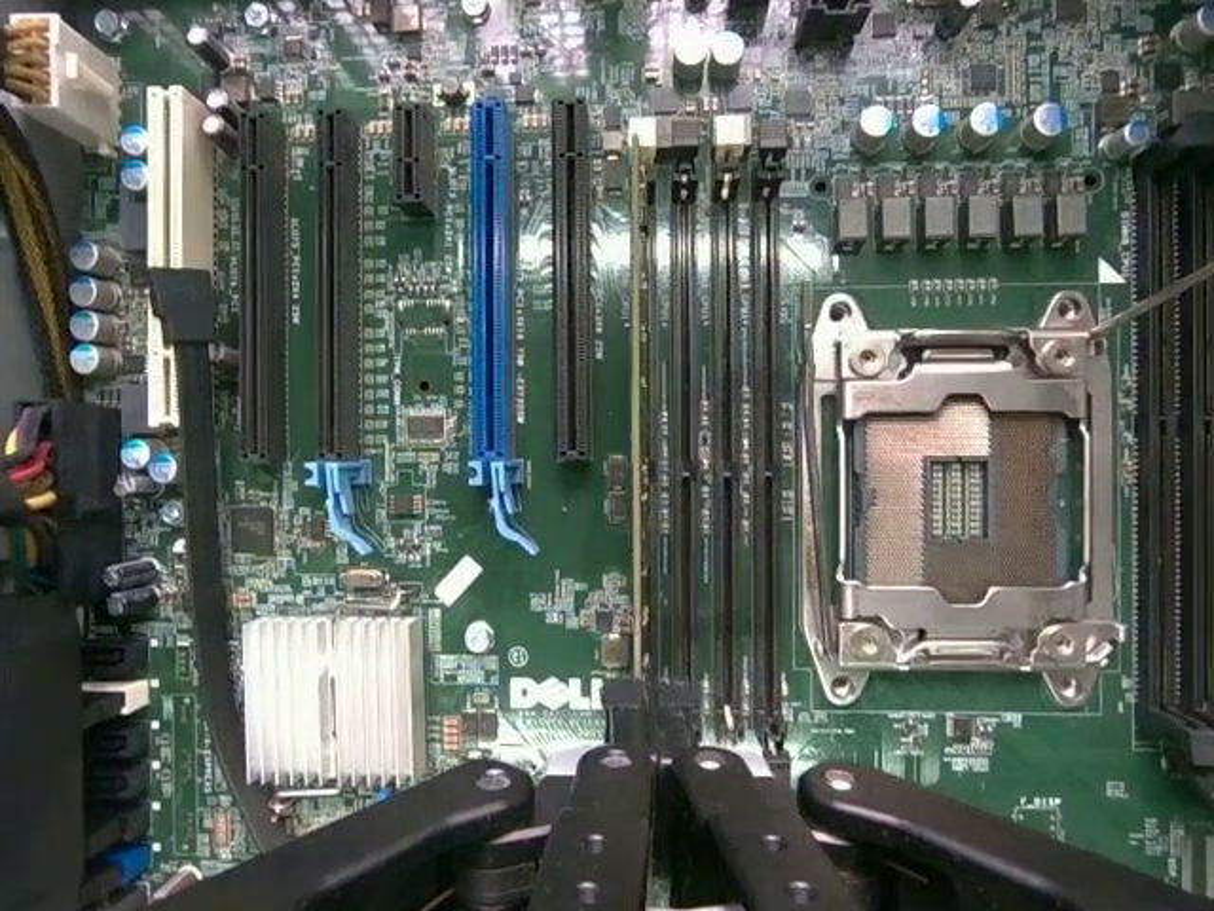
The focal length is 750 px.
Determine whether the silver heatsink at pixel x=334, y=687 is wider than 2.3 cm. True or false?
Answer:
True
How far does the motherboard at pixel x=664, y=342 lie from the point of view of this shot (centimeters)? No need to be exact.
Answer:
19 cm
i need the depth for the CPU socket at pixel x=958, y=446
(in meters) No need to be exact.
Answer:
0.18 m
